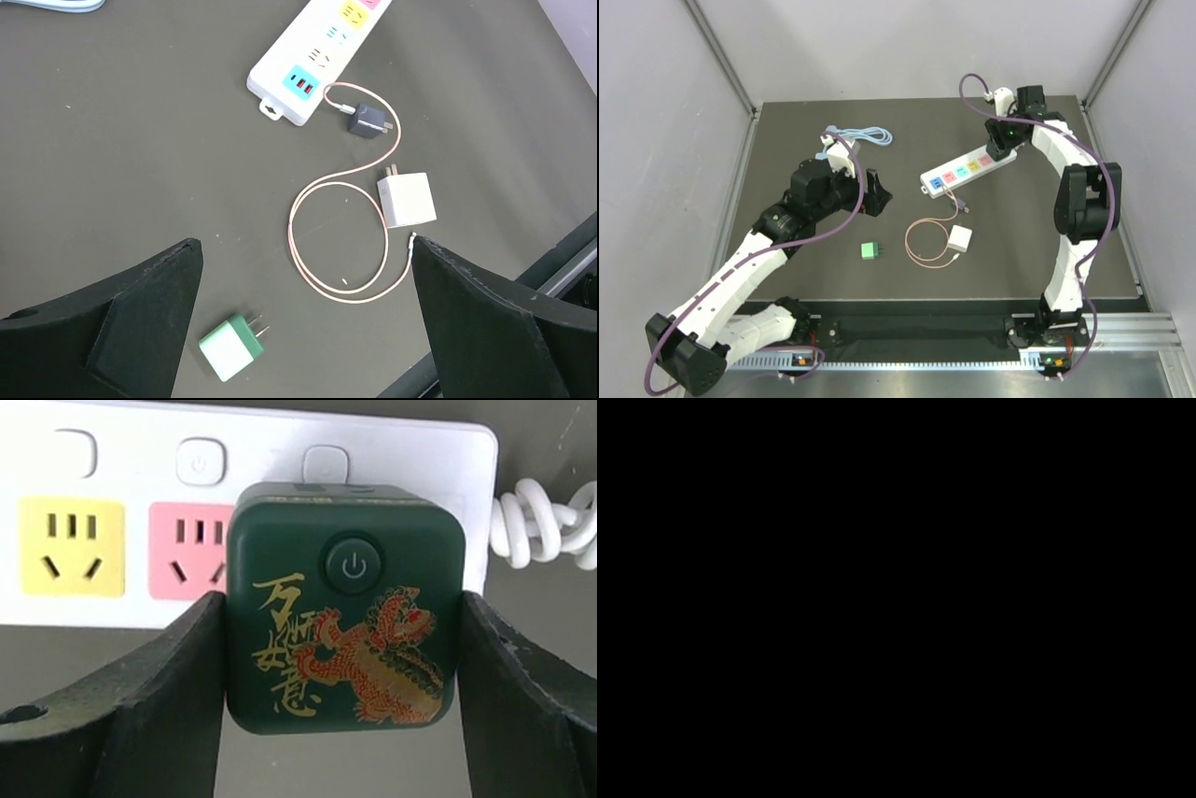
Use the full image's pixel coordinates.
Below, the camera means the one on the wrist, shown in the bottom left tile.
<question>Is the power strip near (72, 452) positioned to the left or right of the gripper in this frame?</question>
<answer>Left.</answer>
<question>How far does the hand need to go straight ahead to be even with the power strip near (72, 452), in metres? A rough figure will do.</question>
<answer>0.06 m.</answer>
